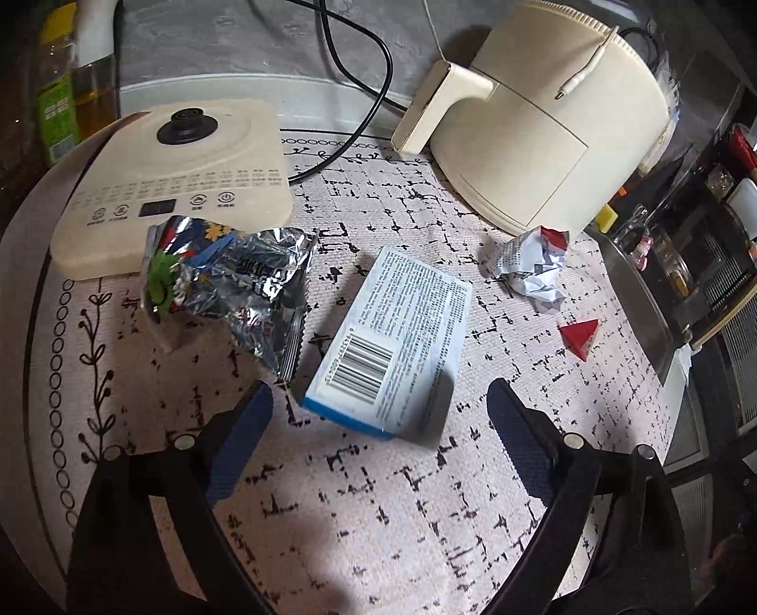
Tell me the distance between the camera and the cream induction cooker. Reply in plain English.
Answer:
I'd estimate 164 mm.
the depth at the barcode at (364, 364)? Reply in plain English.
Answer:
About 130 mm from the camera.
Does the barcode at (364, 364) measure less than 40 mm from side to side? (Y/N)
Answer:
Y.
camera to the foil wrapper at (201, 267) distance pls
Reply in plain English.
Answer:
Somewhere near 116 mm.
